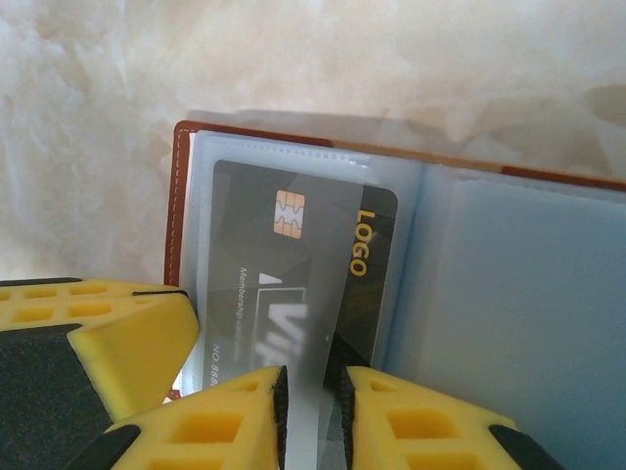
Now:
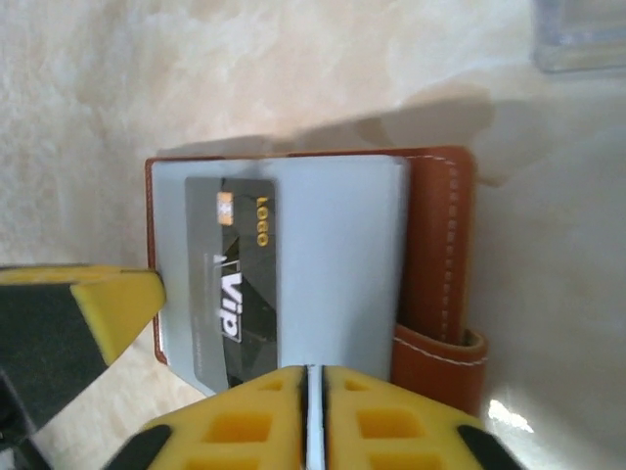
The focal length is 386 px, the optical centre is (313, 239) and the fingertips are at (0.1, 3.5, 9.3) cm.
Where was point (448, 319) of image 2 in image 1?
out of view
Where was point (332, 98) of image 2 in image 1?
[541, 47]
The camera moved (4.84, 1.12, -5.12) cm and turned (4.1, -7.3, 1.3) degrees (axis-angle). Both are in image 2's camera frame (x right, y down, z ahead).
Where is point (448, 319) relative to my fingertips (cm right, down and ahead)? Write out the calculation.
Match in image 1: out of view, so can't triangulate
Estimated depth ≈ 9.0 cm
Right of the camera = (x - centre x) · depth / focal length = (448 - 313) · 9.0 / 386 = 3.1 cm
Down from the camera = (y - centre y) · depth / focal length = (319 - 239) · 9.0 / 386 = 1.9 cm
Offset = (right, down, depth) - fingertips = (3.1, 1.9, 9.0) - (0.1, 3.5, 9.3) = (3.0, -1.6, -0.3) cm
Between the fingers? maybe
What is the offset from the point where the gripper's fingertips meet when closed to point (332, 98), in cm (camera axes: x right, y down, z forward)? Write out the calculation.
Match in image 1: (541, 47)
Lens distortion: small
Without the rotation = (541, 47) rotated by (-4.1, 7.3, -1.3) degrees = (599, 60)
Disparity in x = 599 - 332 = 267 px
Pixels from centre = 599 - 313 = 286 px
Depth = (focal length · move right - pixels from centre · move ahead) / disparity = (386 · 4.84 - 286 · (-5.12)) / 267 = (1868.24 - (-1464.32)) / 267 = 3332.56 / 267 = 12.5 cm
Right of the camera = (x - centre x) · depth / focal length = (332 - 313) · 12.5 / 386 = 0.6 cm
Down from the camera = (y - centre y) · depth / focal length = (98 - 239) · 12.5 / 386 = -4.6 cm
Offset = (right, down, depth) - fingertips = (0.6, -4.6, 12.5) - (0.1, 3.5, 9.3) = (0.5, -8.1, 3.2) cm
Between the fingers? no
